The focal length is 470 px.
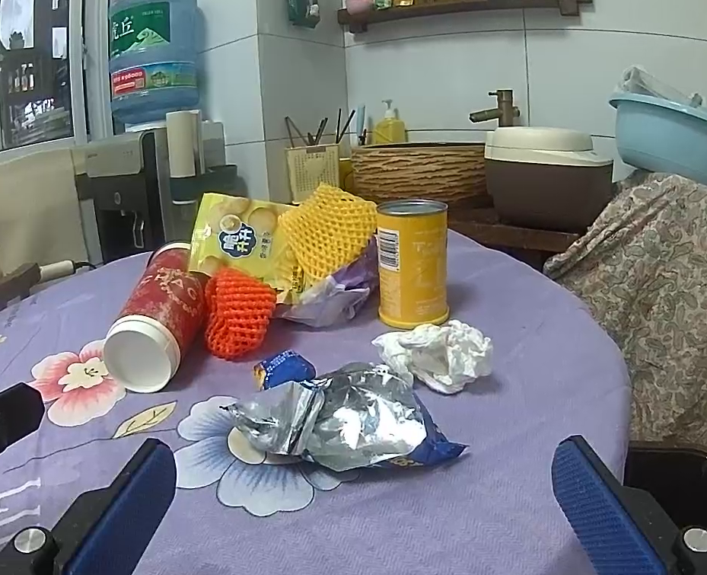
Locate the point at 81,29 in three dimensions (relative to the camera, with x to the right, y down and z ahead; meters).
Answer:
(-0.848, -0.814, 1.119)

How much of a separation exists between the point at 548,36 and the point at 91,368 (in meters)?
1.277

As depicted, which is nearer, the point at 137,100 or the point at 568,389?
the point at 568,389

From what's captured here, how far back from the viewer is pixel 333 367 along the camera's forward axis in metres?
0.379

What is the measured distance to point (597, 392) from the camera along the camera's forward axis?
306 millimetres

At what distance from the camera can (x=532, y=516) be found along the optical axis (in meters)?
0.211

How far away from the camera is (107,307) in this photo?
52.9cm

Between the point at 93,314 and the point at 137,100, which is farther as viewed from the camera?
the point at 137,100

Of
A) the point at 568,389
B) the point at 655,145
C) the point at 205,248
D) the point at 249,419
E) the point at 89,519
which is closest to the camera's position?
the point at 89,519

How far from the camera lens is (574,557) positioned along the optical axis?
18.7cm

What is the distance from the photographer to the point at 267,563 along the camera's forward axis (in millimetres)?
195

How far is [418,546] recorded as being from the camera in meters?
0.202

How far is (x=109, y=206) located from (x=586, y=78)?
1.354m

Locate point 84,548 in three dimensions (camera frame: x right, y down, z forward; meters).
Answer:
(-0.050, 0.047, 0.065)

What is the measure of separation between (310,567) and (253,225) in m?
0.339

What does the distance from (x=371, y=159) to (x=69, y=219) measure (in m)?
0.906

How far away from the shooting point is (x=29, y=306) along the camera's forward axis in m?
0.566

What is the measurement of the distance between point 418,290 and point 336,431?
0.204 meters

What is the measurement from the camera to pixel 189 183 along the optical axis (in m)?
1.092

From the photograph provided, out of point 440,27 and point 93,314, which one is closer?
point 93,314

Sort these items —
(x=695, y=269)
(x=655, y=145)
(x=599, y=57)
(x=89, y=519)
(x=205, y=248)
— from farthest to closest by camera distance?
(x=599, y=57) > (x=655, y=145) > (x=695, y=269) > (x=205, y=248) > (x=89, y=519)

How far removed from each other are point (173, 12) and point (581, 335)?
123.5 centimetres

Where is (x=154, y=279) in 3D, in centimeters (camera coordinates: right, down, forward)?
(-17.9, -0.8, 39.6)
